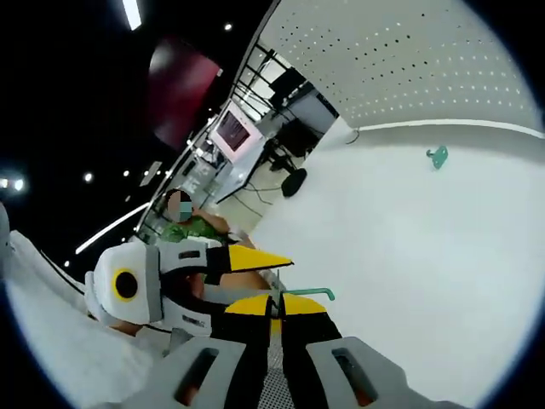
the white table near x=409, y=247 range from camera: 18 cm.
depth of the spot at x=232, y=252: 14 cm.
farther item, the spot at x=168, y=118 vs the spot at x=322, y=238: The spot at x=168, y=118.
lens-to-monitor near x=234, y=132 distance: 77 cm.
